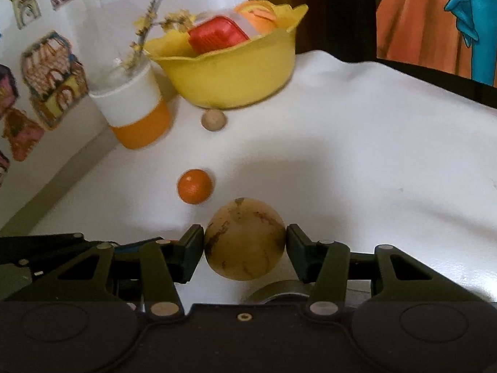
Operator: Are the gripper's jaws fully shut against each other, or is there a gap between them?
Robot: There is a gap between them, with a round object sitting in it.
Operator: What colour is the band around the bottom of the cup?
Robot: Orange.
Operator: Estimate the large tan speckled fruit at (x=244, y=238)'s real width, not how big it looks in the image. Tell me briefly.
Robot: Around 4.0 centimeters across.
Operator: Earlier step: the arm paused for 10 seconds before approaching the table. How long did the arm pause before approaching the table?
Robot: 10 seconds.
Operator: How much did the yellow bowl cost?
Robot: I can't tell the bowl's price from the photo.
